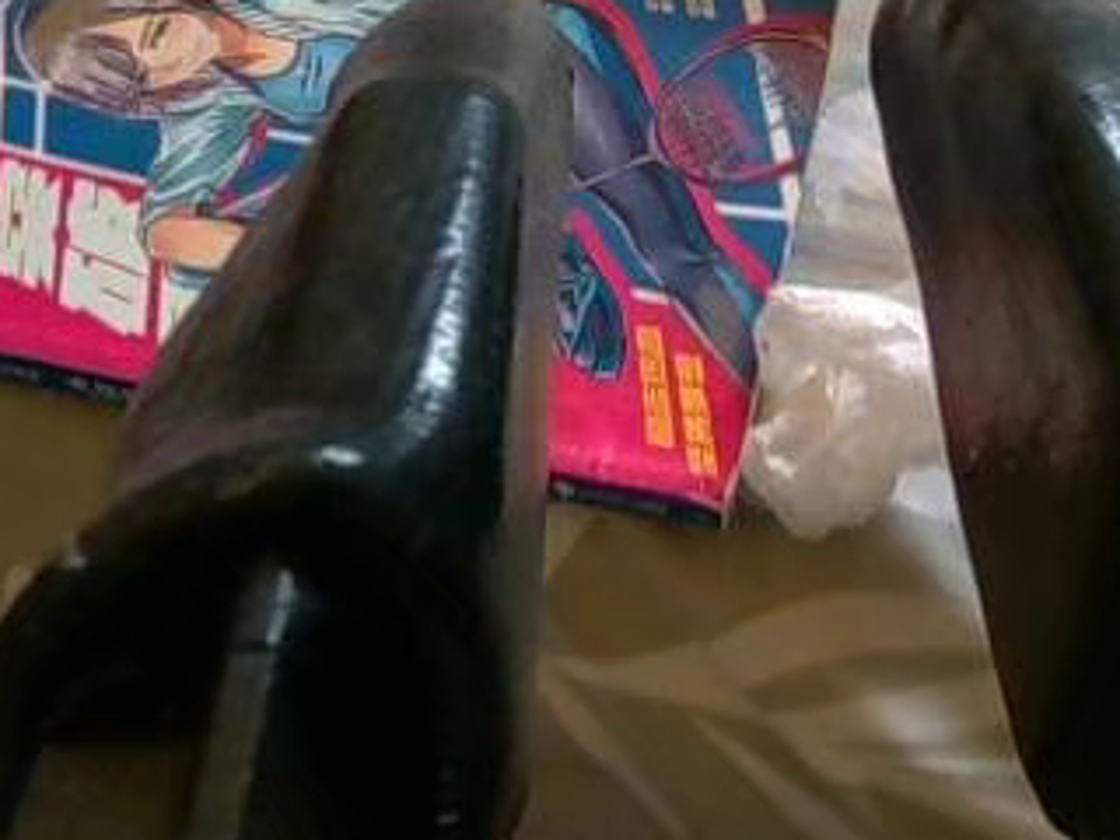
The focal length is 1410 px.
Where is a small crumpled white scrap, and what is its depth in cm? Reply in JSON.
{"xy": [838, 411], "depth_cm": 30.1}
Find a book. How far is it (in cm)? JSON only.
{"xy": [264, 50], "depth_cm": 34.9}
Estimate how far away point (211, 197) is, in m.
0.325
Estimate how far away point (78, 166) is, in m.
0.328
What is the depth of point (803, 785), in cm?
29.6
